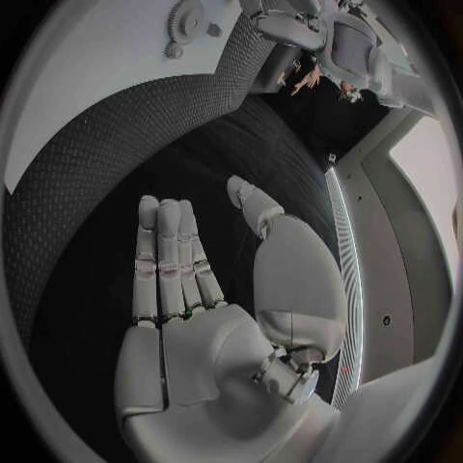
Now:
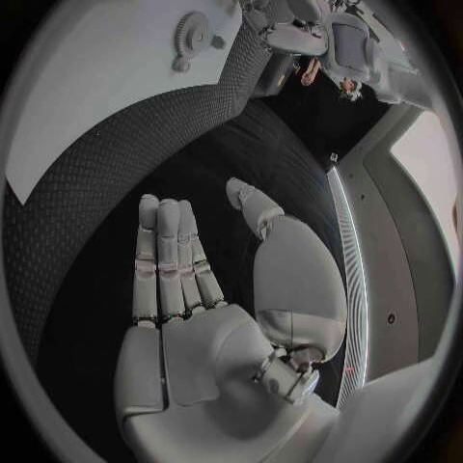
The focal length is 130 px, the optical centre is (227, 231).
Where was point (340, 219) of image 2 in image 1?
[336, 219]
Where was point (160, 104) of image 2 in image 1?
[152, 92]
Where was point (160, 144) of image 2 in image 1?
[152, 134]
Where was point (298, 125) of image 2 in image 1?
[297, 124]
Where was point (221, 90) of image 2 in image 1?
[217, 81]
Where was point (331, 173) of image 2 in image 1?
[329, 173]
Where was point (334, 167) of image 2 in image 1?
[332, 167]
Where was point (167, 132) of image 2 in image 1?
[159, 122]
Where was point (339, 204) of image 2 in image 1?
[336, 205]
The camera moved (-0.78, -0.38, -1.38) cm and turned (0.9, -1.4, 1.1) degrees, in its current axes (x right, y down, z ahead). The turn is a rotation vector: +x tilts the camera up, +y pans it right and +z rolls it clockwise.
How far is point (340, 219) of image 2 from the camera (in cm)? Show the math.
Match in image 1: (336, 219)
Lens distortion: too large to triangulate
Estimated depth ≈ 159.8 cm
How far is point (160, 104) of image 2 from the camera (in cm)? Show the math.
Match in image 1: (152, 92)
Lens distortion: too large to triangulate
Estimated depth ≈ 15.7 cm
